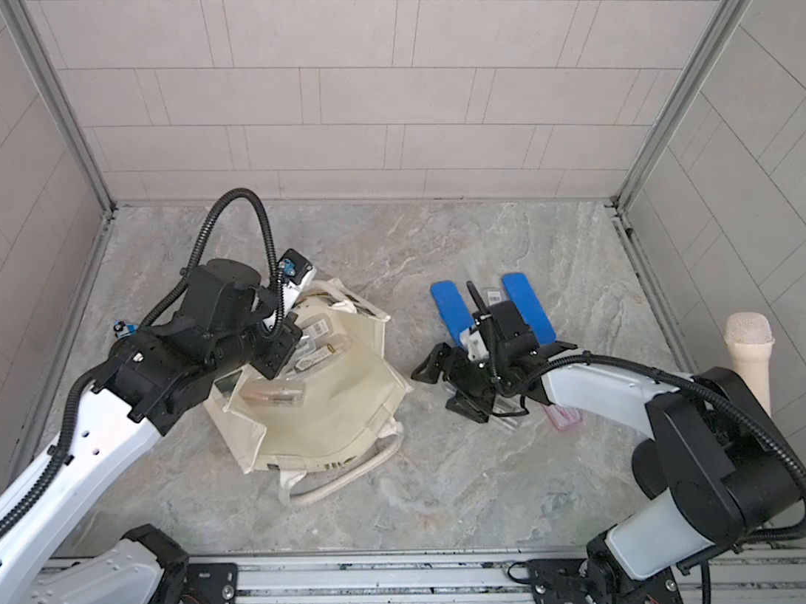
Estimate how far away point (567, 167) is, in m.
1.186
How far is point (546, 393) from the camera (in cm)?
66.2
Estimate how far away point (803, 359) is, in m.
0.785
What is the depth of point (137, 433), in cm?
44.1
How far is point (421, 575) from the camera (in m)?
0.753
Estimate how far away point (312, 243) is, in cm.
114.2
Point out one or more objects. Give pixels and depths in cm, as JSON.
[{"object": "cream canvas tote bag", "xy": [329, 421], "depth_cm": 83.2}, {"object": "pink plastic case", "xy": [560, 416], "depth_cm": 88.1}, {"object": "clear case with pink compass", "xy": [257, 393], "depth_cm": 88.2}, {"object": "beige microphone on stand", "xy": [749, 337], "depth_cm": 64.0}]
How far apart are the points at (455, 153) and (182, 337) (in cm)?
80.0
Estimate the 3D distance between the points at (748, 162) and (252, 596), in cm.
100.0
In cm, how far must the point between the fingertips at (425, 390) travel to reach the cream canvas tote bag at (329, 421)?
17.5
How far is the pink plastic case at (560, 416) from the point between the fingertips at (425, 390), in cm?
21.9
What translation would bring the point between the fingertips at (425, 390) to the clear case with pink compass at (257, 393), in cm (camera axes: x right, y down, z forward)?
-27.6, 0.1, -1.9
